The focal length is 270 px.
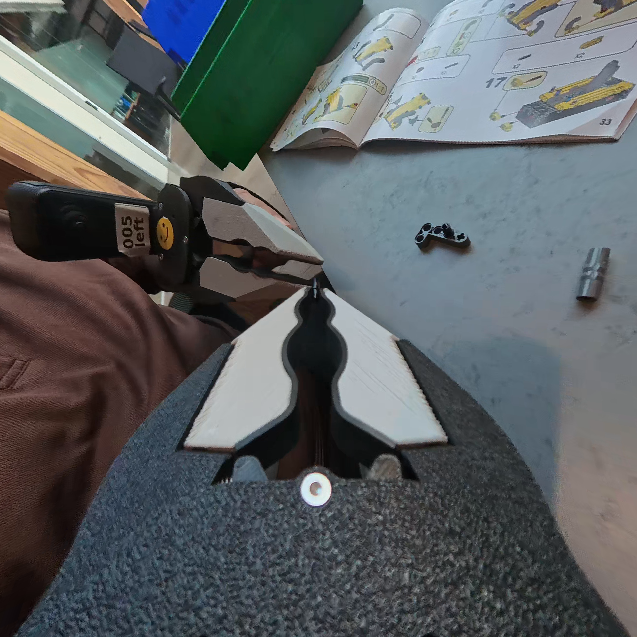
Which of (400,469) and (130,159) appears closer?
(400,469)

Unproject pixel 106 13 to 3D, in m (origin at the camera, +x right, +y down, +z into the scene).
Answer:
(-3.207, -4.611, 4.039)

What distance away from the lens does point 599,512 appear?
9.9cm

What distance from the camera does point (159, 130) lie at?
490.1cm

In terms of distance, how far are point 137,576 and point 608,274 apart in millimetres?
185

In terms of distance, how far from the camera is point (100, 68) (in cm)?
432.6

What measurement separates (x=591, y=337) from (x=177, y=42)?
2.611 ft

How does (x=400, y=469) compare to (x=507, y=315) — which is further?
(x=507, y=315)

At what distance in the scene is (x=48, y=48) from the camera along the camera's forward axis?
3776 millimetres

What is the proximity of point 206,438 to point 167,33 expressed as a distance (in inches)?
30.70

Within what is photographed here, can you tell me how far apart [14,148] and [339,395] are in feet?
2.79

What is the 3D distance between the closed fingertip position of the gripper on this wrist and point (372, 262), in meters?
0.07

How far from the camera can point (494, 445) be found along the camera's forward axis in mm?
64

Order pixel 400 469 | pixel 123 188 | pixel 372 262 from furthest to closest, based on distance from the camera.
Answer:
pixel 123 188, pixel 372 262, pixel 400 469

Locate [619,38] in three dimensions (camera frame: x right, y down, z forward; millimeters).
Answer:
(163, -152, 145)

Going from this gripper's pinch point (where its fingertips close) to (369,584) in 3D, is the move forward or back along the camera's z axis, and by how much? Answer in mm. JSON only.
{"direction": "back", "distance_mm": 112}

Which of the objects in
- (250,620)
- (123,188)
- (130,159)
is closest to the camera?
(250,620)

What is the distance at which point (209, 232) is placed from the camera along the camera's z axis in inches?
7.48

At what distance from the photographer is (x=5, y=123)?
56.6 centimetres

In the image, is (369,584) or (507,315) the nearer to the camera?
(369,584)

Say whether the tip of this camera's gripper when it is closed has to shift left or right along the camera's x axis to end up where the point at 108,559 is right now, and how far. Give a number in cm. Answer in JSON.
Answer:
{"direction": "left", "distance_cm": 3.5}

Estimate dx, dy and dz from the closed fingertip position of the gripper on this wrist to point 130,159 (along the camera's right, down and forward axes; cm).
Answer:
(-258.3, -216.4, 351.4)

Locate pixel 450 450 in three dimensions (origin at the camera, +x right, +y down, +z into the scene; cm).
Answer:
(3.1, 3.1, 6.3)

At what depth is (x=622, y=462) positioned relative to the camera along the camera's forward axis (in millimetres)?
100

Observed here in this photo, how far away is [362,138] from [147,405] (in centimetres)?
30.8

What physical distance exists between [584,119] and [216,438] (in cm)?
22.6

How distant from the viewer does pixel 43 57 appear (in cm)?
364.2
